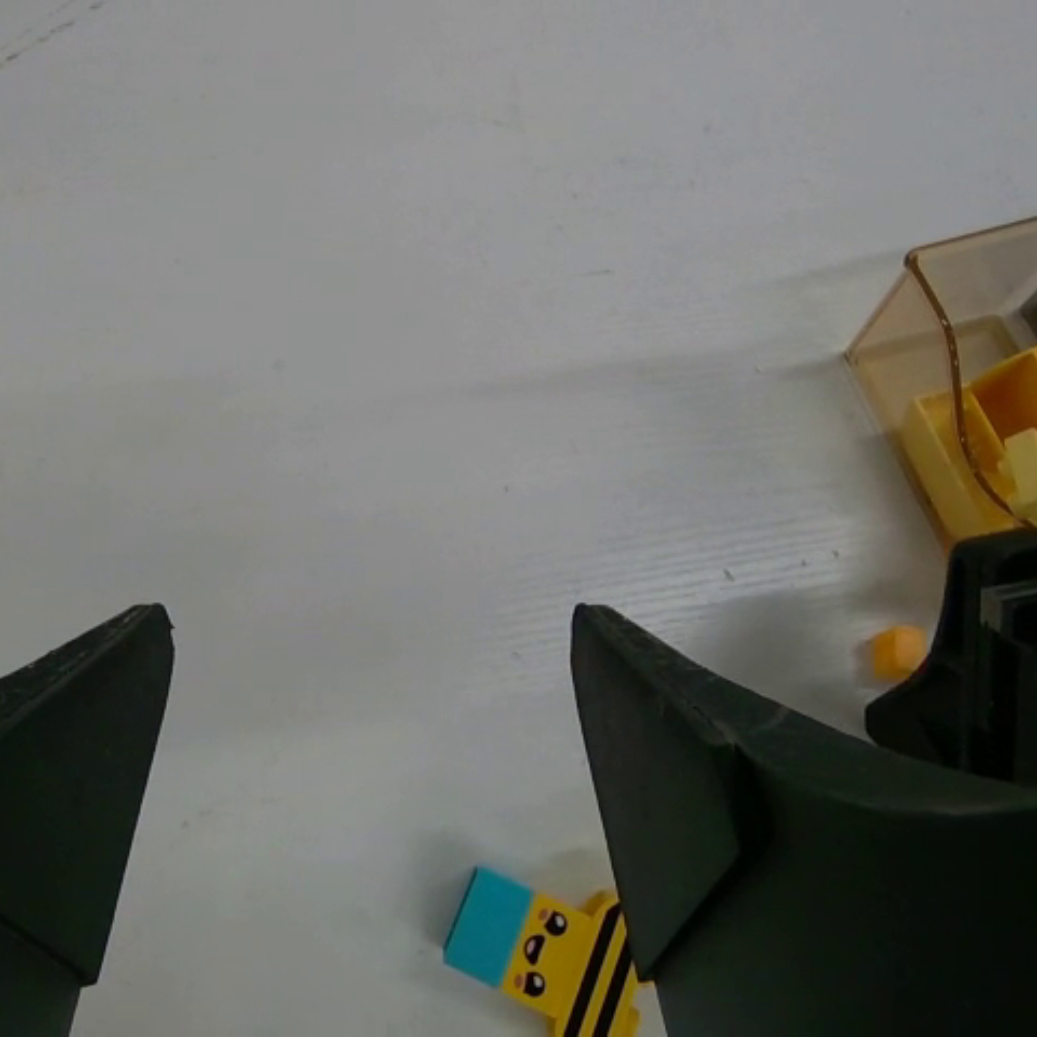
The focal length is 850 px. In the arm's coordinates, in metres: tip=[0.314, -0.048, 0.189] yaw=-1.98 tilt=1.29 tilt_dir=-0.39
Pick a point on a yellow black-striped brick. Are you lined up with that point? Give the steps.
Yellow black-striped brick: at (575, 966)
Going straight down, the gripper lands at: (413, 759)
Gap right in the picture ≈ 0.051 m
Gap up in the picture ≈ -0.067 m
Picture right, in the arm's axes = (cos(yaw), sin(yaw)) = (cos(-1.98), sin(-1.98)) = (-0.398, -0.917)
Picture up, in the arm's axes = (-sin(yaw), cos(yaw)) = (0.917, -0.398)
Move = gap right × picture right + gap up × picture up = 0.051 × (-0.398, -0.917) + (-0.067) × (0.917, -0.398) = (-0.082, -0.020) m
New position = tip + move = (0.314, -0.048) + (-0.082, -0.020) = (0.232, -0.068) m
Length of the move = √((-0.082)² + (-0.020)²) = 0.084 m
Lined up (within 0.02 m)? 0.084 ≥ 0.02, so no
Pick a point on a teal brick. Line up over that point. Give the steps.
Teal brick: at (482, 917)
Going straight down, the gripper lands at: (413, 759)
Gap right in the picture ≈ 0.023 m
Gap up in the picture ≈ -0.052 m
Picture right, in the arm's axes = (cos(yaw), sin(yaw)) = (cos(-1.98), sin(-1.98)) = (-0.398, -0.917)
Picture up, in the arm's axes = (-sin(yaw), cos(yaw)) = (0.917, -0.398)
Move = gap right × picture right + gap up × picture up = 0.023 × (-0.398, -0.917) + (-0.052) × (0.917, -0.398) = (-0.057, 0.000) m
New position = tip + move = (0.314, -0.048) + (-0.057, 0.000) = (0.257, -0.048) m
Length of the move = √((-0.057)² + 0.000²) = 0.057 m
Lined up before the move (within 0.02 m)? 0.057 ≥ 0.02, so no
